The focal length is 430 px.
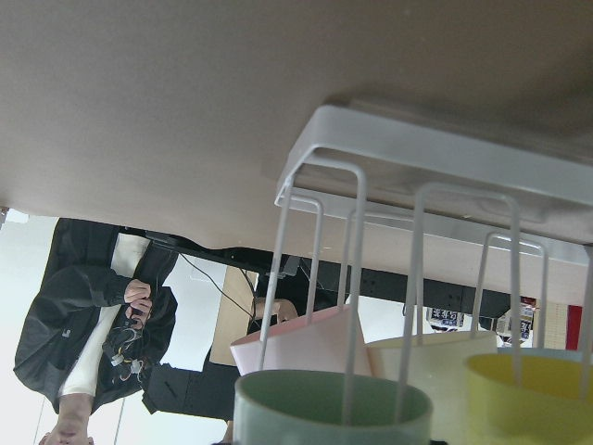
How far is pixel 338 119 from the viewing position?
143 mm

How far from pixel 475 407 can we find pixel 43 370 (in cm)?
159.6

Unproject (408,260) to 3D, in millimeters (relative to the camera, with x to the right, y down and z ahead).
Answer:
(135, 42, 524)

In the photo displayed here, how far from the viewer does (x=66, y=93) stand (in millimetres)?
179

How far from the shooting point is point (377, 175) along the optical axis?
0.218 meters

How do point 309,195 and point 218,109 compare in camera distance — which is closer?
point 218,109

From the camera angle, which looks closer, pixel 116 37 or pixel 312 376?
pixel 116 37

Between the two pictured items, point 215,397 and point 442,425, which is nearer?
point 442,425

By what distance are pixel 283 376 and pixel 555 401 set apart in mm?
102

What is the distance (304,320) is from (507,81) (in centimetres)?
16.6

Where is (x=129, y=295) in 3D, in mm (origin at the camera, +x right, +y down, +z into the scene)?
(-560, 234, 1439)

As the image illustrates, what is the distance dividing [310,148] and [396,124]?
0.030m

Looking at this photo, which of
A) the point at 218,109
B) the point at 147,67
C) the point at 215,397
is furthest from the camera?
the point at 215,397

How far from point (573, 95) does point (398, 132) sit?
0.050 metres

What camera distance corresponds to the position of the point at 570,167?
0.506ft

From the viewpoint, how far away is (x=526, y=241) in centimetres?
27.7

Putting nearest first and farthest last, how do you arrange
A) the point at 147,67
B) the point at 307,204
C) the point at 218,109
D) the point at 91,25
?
the point at 91,25
the point at 147,67
the point at 218,109
the point at 307,204

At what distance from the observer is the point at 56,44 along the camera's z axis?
0.139 metres

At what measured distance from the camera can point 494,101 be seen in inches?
5.08

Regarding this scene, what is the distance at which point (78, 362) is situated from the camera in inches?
57.20

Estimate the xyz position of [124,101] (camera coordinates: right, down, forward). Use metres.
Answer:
(-0.071, -0.051, 0.177)

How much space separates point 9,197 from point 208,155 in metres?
0.457

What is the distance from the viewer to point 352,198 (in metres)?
0.273
